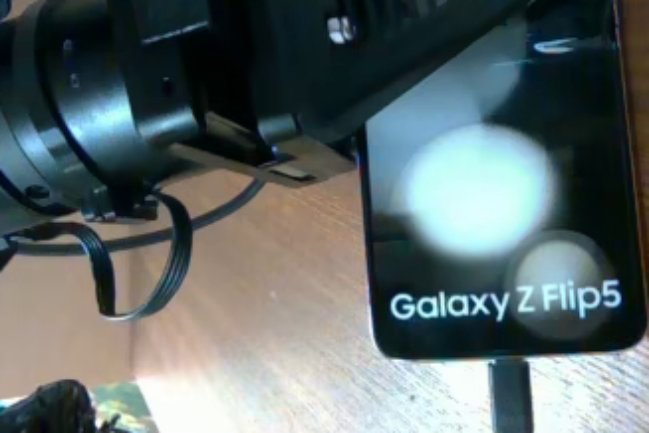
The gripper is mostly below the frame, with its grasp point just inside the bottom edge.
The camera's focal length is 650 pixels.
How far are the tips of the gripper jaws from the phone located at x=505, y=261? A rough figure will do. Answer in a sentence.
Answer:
The phone located at x=505, y=261 is located 8 centimeters from the end effector's fingertips.
